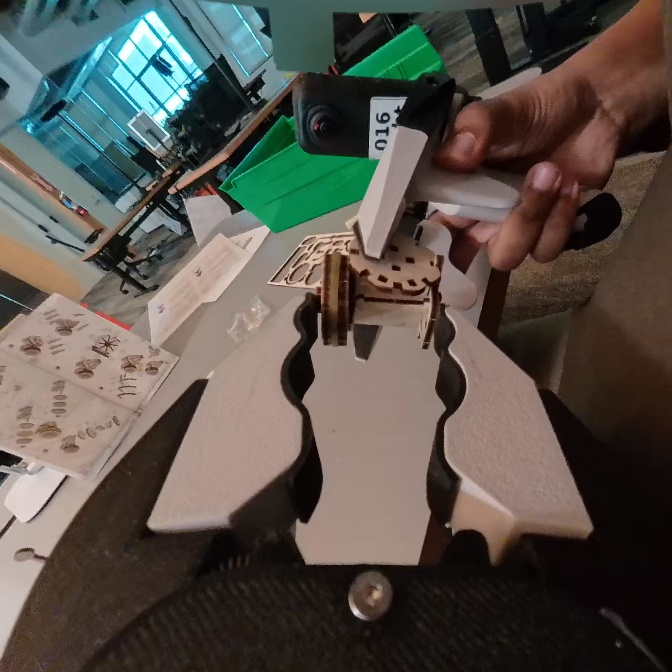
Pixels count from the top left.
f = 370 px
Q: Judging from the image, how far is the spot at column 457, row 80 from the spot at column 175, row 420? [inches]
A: Approx. 127.7 inches
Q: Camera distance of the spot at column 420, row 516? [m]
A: Approx. 0.190 meters
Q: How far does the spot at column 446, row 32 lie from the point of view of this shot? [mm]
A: Approx. 3478 millimeters
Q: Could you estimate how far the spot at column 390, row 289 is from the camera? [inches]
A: Approx. 5.0 inches
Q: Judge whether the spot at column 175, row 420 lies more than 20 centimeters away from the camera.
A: No
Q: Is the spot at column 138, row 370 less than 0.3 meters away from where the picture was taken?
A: No
